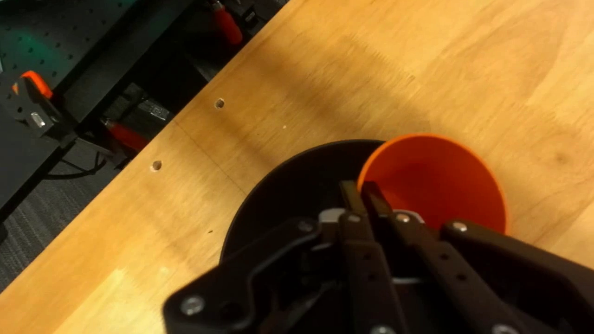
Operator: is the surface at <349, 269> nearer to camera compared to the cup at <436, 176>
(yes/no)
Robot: Yes
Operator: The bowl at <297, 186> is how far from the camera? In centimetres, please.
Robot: About 22.7 centimetres
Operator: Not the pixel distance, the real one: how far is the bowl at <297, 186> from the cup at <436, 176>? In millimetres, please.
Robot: About 86 millimetres
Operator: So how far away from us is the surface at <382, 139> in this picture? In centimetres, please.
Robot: About 28.4 centimetres
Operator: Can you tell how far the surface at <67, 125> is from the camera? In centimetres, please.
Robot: About 34.1 centimetres
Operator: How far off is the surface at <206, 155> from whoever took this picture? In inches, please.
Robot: About 12.3 inches
